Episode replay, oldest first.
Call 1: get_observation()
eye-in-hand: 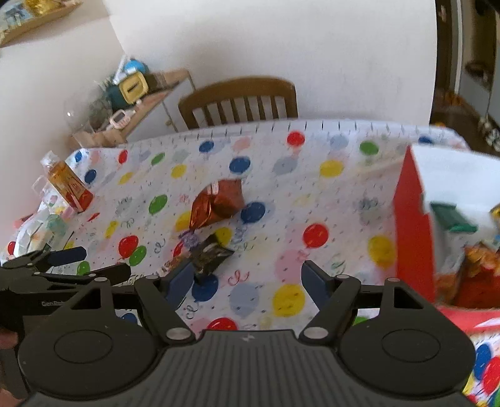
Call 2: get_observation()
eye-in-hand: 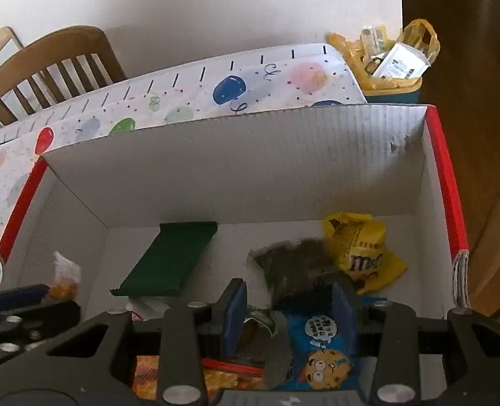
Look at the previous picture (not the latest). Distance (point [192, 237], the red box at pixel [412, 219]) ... 12 inches
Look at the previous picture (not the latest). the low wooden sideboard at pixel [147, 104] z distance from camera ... 35 inches
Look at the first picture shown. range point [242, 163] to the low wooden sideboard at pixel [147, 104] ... 28 inches
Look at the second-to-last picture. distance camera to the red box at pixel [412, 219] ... 8 inches
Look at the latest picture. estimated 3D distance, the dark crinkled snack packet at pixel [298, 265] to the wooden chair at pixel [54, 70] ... 35 inches
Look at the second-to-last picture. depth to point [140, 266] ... 14 inches
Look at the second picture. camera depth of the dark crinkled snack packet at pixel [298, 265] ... 9 inches
